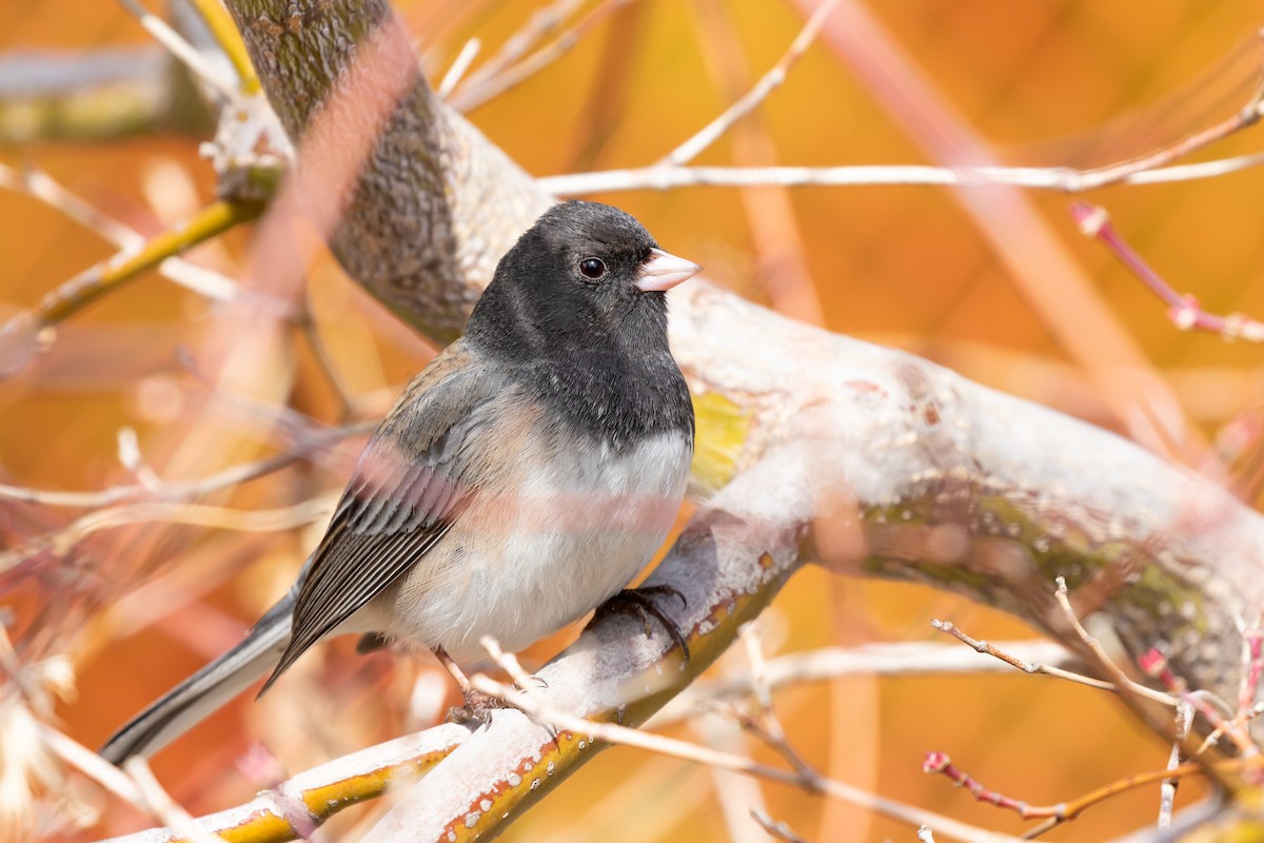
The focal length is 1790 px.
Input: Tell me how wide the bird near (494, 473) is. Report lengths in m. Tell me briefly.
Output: To grasp the bird near (494, 473), the gripper must open about 0.066 m.
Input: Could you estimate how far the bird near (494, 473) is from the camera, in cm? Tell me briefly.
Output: The range from the camera to the bird near (494, 473) is 30.1 cm.
